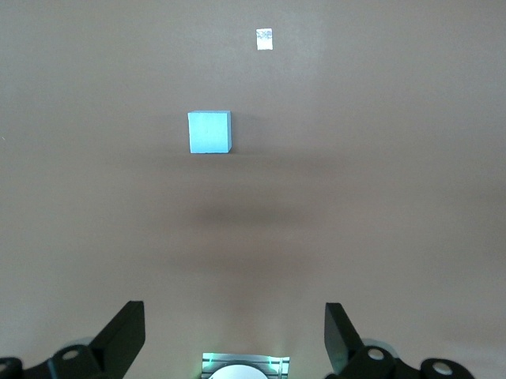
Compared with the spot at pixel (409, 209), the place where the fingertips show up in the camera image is lower.
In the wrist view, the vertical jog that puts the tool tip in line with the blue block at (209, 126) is 137 millimetres up.
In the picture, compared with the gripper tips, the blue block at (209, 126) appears higher.
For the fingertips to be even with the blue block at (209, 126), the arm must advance 320 millimetres.
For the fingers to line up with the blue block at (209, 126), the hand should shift 60 millimetres left.
